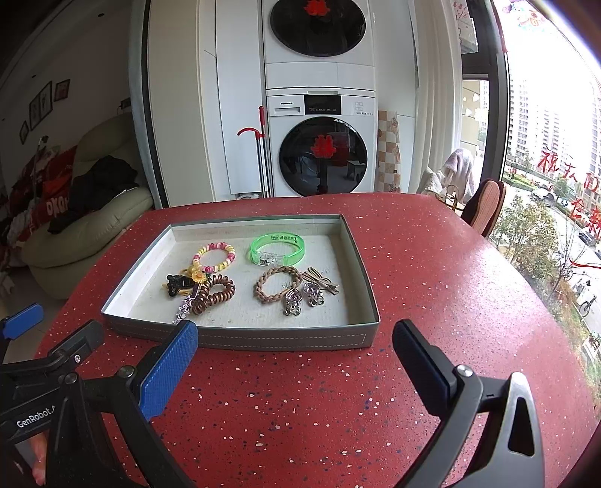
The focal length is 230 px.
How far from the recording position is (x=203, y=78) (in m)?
0.724

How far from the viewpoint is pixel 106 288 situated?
27.3cm

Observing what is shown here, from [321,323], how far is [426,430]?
0.142 m

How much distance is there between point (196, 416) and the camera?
14.1cm

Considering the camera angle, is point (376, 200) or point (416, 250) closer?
point (416, 250)

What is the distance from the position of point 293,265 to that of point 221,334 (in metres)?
0.138

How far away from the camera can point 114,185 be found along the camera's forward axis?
0.922 meters

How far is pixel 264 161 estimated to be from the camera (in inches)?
39.67

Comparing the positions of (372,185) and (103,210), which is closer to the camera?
(103,210)

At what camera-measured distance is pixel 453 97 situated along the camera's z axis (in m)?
0.663

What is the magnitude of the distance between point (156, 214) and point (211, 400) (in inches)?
19.46

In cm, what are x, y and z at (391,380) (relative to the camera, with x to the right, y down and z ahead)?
(8.2, 10.4, 16.2)

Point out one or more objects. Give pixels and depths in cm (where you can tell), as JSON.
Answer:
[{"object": "braided brown band", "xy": [277, 288]}, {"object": "pale sofa", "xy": [86, 233]}, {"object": "brown coil hair tie", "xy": [214, 295]}, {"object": "silver star clip", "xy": [184, 310], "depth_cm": 22.4}, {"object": "pink-and-yellow beaded bracelet", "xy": [214, 257]}, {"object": "green bangle", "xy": [278, 248]}]

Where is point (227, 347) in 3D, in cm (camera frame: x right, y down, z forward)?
(-6.0, 8.2, 19.2)

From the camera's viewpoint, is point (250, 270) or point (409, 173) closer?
point (250, 270)

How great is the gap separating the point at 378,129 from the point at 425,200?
2.917 feet

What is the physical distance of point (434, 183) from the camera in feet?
2.355

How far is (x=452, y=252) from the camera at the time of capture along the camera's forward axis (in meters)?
0.305
